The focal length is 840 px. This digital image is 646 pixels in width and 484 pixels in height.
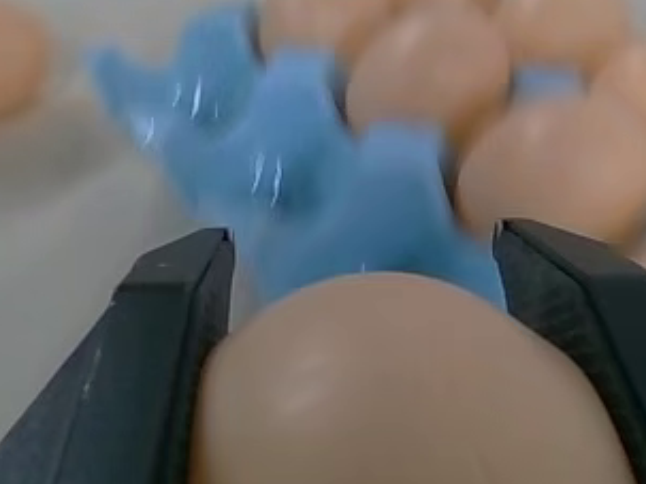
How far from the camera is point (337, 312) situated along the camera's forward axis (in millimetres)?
75

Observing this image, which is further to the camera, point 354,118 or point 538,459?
point 354,118

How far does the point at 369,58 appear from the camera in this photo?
0.715ft

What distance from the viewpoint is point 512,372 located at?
0.227 feet

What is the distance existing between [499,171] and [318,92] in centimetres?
6.0

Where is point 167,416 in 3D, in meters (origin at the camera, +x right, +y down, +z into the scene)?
(-0.012, 0.013, 0.066)

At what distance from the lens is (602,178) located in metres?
0.18

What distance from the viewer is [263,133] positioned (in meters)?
0.21

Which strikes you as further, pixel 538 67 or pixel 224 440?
pixel 538 67

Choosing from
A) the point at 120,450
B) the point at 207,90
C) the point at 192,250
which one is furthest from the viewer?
the point at 207,90

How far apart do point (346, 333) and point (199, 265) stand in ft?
0.07

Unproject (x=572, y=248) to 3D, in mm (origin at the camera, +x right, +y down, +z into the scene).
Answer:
(25, 1, 86)

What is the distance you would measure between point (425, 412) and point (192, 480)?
19 millimetres

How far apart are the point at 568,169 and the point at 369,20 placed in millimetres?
86

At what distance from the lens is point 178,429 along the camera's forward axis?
0.07 metres

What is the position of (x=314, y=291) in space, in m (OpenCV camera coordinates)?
(-0.001, 0.004, 0.079)

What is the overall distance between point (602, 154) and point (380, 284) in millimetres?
119

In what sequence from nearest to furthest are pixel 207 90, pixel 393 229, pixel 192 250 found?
pixel 192 250
pixel 393 229
pixel 207 90

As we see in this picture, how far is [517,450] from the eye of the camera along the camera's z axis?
64mm

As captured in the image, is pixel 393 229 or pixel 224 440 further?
pixel 393 229

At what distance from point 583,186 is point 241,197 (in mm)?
83

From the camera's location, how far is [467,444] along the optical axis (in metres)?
0.06

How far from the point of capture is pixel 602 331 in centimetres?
7.3
